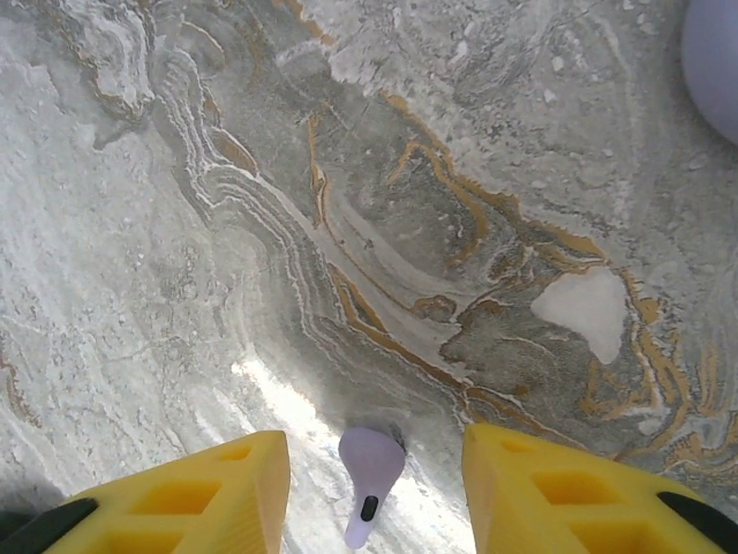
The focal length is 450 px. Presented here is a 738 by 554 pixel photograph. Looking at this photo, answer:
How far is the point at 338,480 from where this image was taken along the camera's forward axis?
0.388 ft

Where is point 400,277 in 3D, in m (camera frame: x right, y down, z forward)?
(0.007, 0.000, 0.109)

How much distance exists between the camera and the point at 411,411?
112 millimetres

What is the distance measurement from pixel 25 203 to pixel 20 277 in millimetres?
23

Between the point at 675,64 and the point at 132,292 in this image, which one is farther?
the point at 132,292

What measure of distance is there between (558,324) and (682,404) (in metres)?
0.031

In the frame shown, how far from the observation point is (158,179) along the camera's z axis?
12.2 cm

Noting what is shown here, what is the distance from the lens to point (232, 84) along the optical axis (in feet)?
0.375

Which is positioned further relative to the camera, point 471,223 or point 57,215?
point 57,215

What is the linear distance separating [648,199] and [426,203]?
0.156 feet

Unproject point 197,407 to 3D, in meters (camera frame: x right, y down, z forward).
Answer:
(-0.049, 0.037, 0.126)

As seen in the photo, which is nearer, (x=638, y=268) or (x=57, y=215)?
(x=638, y=268)

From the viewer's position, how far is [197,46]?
0.116 metres

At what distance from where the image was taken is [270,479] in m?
0.079

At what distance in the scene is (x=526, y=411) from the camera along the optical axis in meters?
0.105

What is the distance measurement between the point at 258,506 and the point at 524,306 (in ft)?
0.226

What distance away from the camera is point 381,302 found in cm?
11.1

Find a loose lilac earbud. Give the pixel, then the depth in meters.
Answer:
(371, 464), 0.110 meters
